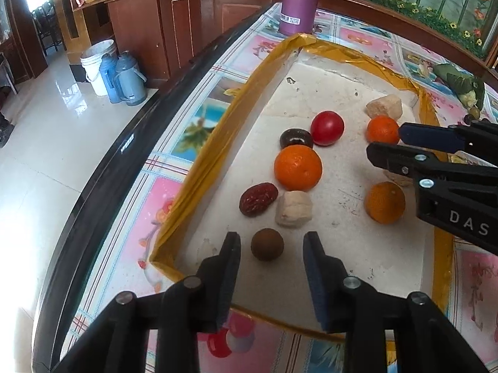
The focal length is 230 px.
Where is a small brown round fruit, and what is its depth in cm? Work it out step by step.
Location: (267, 244)
Endpoints: (250, 245), (284, 245)
Size in pixels = 284 - 250 = 34 px
True size ≈ 2.1 cm
Depth = focal length * true size / size in pixels = 230 * 2.1 / 34 = 14.2 cm
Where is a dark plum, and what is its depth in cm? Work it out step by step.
Location: (295, 138)
Endpoints: (279, 139), (312, 138)
Size in pixels = sqrt((312 - 279)^2 + (139 - 138)^2) = 33 px
True size ≈ 2.7 cm
Depth = focal length * true size / size in pixels = 230 * 2.7 / 33 = 18.8 cm
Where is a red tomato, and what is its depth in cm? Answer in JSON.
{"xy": [327, 127], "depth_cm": 19.3}
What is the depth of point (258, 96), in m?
0.204
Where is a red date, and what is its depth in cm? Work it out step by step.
Location: (258, 199)
Endpoints: (242, 214), (272, 184)
Size in pixels = sqrt((272 - 242)^2 + (214 - 184)^2) = 42 px
True size ≈ 3.0 cm
Depth = focal length * true size / size in pixels = 230 * 3.0 / 42 = 16.4 cm
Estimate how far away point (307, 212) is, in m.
0.149
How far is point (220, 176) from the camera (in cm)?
16.9
